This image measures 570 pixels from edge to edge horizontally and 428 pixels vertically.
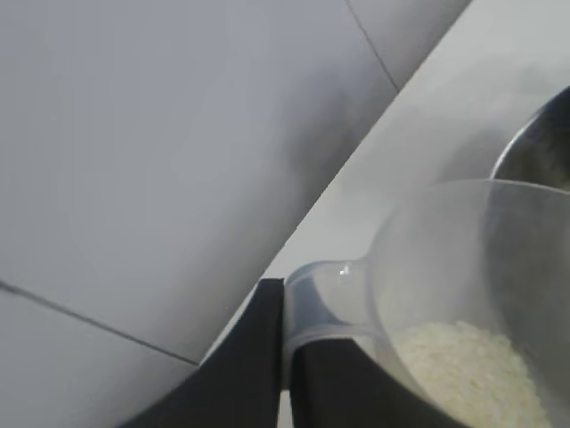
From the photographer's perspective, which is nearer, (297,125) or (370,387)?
(370,387)

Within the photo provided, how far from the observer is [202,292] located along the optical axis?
0.48m

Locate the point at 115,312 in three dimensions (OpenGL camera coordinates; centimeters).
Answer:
(-16.2, -10.2, -42.9)

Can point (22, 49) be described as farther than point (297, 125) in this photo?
No

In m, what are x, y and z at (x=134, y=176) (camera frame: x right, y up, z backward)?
(-0.136, 0.022, -0.403)

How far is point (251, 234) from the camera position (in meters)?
0.50

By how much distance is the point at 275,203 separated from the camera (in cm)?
51.2

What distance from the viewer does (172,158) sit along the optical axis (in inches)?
16.54

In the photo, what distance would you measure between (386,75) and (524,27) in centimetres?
17.2

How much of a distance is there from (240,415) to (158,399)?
47.7 centimetres

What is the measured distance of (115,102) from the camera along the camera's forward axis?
14.68 inches

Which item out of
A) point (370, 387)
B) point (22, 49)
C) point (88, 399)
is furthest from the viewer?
point (88, 399)

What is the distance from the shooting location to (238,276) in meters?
0.51

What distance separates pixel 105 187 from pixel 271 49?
8.01 inches

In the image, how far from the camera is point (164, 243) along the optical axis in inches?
17.35

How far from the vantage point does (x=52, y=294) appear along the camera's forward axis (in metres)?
0.39

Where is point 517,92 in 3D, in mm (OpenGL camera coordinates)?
(190, 92, -387)

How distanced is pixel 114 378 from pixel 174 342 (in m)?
0.06

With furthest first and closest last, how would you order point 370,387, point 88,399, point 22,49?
point 88,399 → point 22,49 → point 370,387

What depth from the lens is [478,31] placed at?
0.45 m

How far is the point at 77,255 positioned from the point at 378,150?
0.949 feet

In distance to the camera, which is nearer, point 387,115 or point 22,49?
point 22,49

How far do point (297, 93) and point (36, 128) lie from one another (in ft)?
0.82
